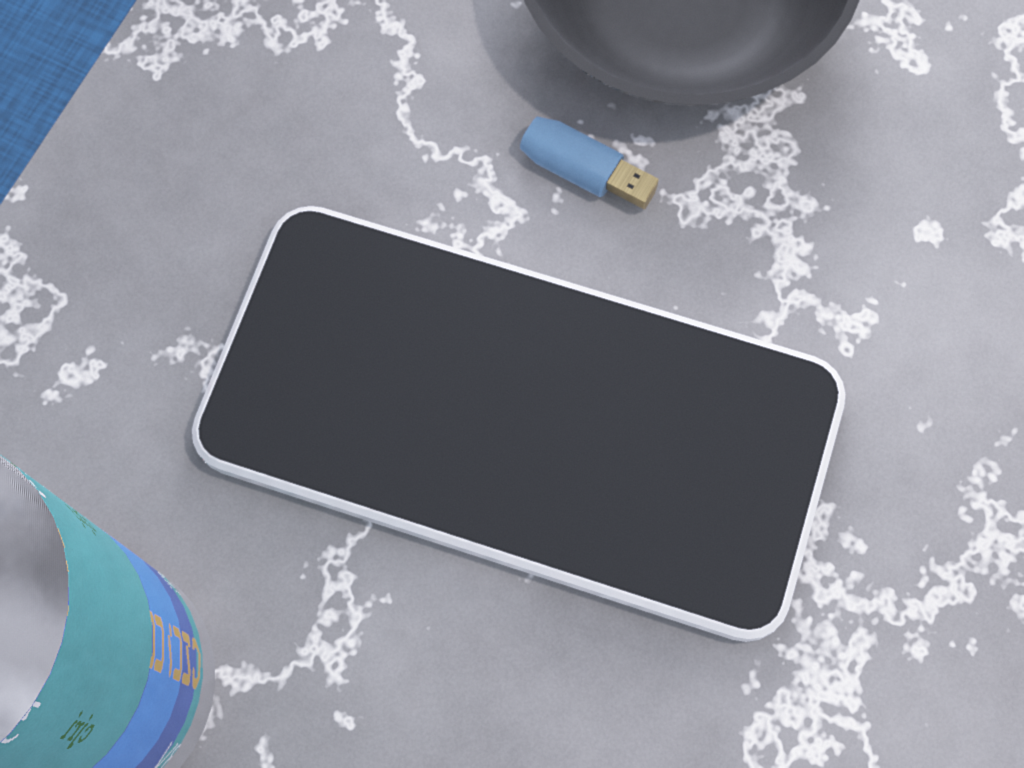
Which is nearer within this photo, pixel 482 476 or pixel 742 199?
pixel 482 476

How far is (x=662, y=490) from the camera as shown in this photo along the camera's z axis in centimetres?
36.6

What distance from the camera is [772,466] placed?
36.7 cm

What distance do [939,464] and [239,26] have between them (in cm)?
23.1

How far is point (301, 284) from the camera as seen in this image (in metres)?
0.38

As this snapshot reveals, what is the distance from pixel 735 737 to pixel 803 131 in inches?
6.62

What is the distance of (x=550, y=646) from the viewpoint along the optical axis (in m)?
0.36

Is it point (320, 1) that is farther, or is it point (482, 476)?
point (320, 1)

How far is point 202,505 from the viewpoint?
374 mm

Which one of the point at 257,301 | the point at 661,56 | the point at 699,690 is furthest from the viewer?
the point at 661,56

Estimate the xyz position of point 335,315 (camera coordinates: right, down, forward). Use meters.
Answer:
(-0.047, -0.018, 0.381)

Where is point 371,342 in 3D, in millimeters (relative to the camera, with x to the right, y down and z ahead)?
(-37, -11, 378)

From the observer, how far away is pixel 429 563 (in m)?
0.37

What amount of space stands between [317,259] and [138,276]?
0.167 ft

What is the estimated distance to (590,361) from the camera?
376 millimetres

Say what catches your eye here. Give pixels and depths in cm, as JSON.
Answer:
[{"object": "plug", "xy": [586, 162], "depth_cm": 39.2}]

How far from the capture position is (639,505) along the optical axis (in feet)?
1.20

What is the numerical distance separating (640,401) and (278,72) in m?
0.14
